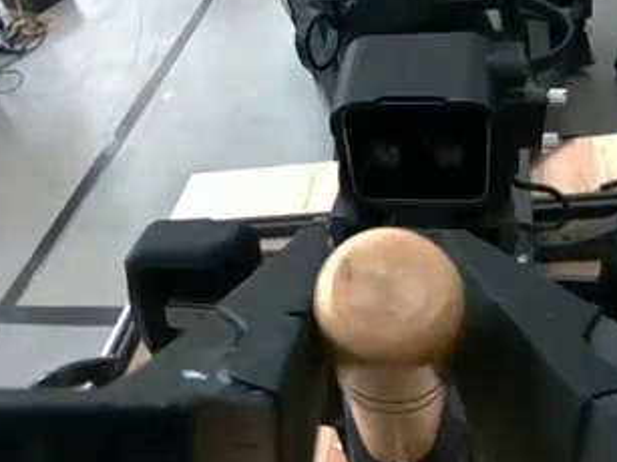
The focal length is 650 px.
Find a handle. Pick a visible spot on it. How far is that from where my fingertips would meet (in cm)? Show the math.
Where the fingertips would meet: at (386, 271), depth ~ 11.0 cm
Handle: at (390, 290), depth ~ 7.1 cm
Ahead = object depth - fingertip depth = 7.1 - 11.0 = -3.9 cm
Right of the fingertips ~ -0.3 cm
Down from the fingertips ~ -0.5 cm
Total distance = sqrt(ahead**2 + right**2 + down**2) = sqrt((-3.9)**2 + (-0.3)**2 + (-0.5)**2) = 3.9 cm
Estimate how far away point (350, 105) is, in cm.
18.4
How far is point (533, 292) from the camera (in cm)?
8.0
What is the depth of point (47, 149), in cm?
288.5
